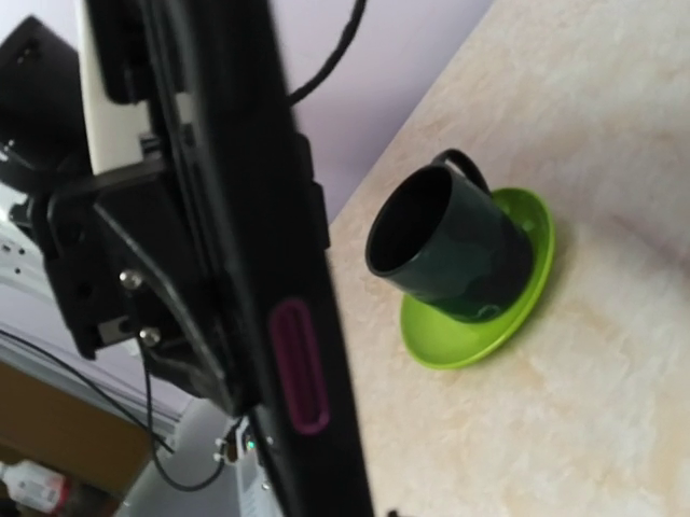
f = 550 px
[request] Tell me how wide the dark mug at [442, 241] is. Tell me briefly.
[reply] The physical width of the dark mug at [442, 241] comes out to 8.2 centimetres.
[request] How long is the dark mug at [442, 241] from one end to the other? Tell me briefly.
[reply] Taking its longest dimension, the dark mug at [442, 241] measures about 11.5 centimetres.
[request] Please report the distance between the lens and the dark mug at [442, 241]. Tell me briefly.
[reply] In camera coordinates, the dark mug at [442, 241] has a depth of 32.4 centimetres.
